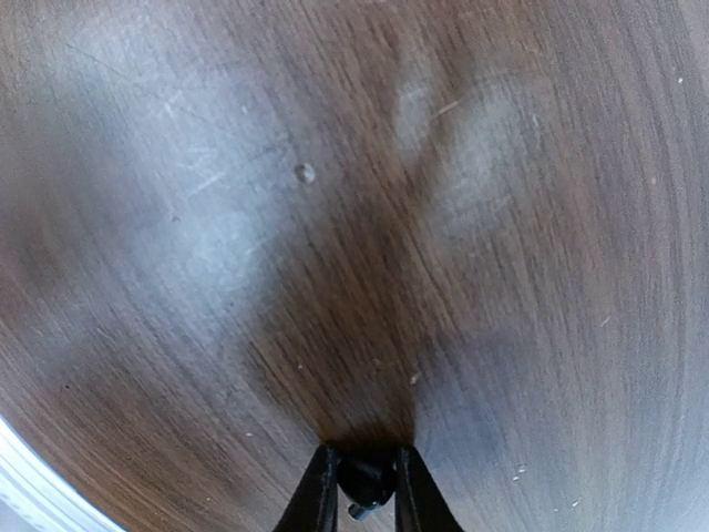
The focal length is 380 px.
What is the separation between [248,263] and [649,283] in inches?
3.57

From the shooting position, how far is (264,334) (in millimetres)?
76

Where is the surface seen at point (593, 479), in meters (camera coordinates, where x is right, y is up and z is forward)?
(0.088, -0.081, 0.106)

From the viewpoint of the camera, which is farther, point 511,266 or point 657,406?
point 657,406

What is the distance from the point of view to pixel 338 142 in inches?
2.37

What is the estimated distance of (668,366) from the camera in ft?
0.273

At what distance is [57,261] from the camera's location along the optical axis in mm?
69

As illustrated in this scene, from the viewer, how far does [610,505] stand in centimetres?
12.0

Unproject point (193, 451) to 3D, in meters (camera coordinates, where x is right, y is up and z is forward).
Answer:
(-0.050, -0.056, 0.095)

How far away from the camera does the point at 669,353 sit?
81 millimetres

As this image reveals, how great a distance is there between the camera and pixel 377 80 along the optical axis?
56mm

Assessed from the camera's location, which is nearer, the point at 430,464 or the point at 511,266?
the point at 511,266

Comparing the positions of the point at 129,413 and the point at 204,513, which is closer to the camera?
the point at 129,413

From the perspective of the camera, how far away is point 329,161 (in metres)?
0.062

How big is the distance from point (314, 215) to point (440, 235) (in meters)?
0.023

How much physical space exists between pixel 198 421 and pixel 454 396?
0.067 m

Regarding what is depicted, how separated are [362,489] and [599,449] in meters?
0.080

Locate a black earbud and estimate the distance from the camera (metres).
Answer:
[367,481], 0.089 metres
